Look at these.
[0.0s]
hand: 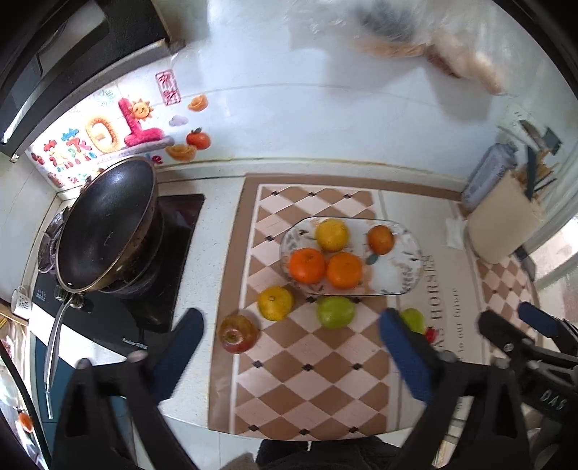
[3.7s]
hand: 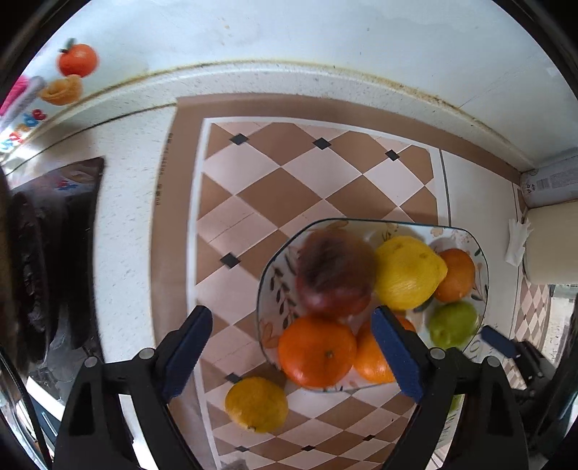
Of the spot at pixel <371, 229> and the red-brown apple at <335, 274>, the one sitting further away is the spot at pixel <371, 229>.
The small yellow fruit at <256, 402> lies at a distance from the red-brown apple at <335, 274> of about 12 centimeters.
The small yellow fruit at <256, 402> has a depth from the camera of 15 centimeters.
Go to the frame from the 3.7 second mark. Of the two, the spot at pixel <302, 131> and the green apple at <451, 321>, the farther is the spot at pixel <302, 131>.
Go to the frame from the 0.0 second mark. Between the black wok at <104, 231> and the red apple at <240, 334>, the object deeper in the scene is the black wok.
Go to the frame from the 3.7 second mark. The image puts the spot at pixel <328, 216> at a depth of 20 centimeters.
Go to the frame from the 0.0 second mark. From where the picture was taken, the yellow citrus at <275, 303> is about 33 centimeters away.
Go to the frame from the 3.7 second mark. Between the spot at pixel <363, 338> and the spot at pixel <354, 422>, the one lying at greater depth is the spot at pixel <354, 422>.
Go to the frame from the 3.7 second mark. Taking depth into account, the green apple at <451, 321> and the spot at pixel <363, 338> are 9 centimeters apart.
